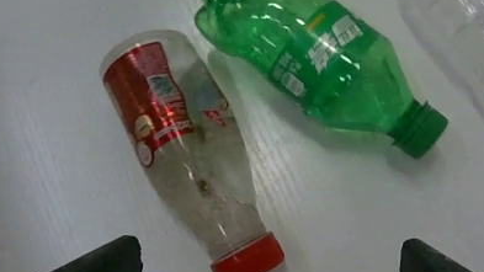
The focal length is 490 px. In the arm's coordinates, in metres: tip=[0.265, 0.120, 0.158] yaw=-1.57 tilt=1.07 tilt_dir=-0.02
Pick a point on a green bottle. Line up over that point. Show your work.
Green bottle: pixel (307, 43)
Where the gripper would land: (269, 264)
Error right in the picture ≈ 0.019 m
Error up in the picture ≈ 0.115 m
Picture right, in the arm's axes = (cos(yaw), sin(yaw)) = (cos(-1.57), sin(-1.57)) = (0.001, -1.000)
Picture up, in the arm's axes = (-sin(yaw), cos(yaw)) = (1.000, 0.001)
Move = error right * picture right + error up * picture up = 0.019 * (0.001, -1.000) + 0.115 * (1.000, 0.001) = (0.115, -0.019) m
New position = tip + move = (0.265, 0.120) + (0.115, -0.019) = (0.380, 0.101) m
Distance to move = sqrt(0.115^2 + (-0.019)^2) = 0.117 m
Lined up before moving (within 0.02 m)? 0.117 >= 0.02, so no
